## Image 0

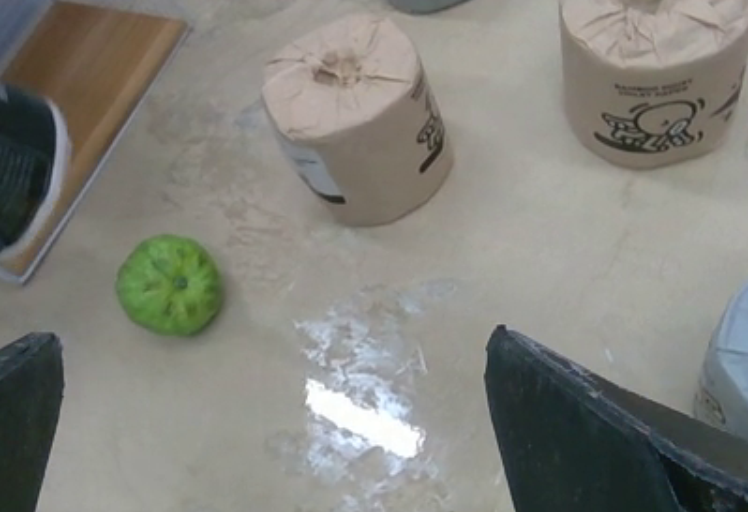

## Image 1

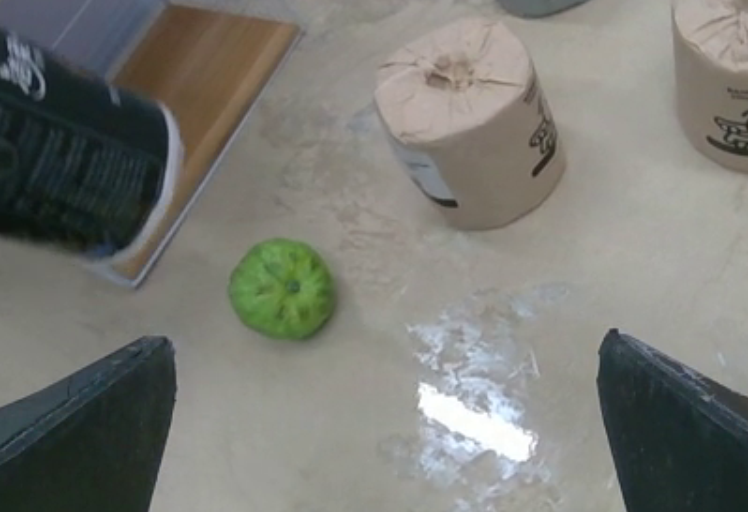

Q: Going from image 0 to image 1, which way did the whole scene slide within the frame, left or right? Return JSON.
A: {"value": "right"}
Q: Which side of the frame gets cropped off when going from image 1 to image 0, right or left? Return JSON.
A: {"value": "left"}
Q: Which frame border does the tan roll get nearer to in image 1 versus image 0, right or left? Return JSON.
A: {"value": "right"}
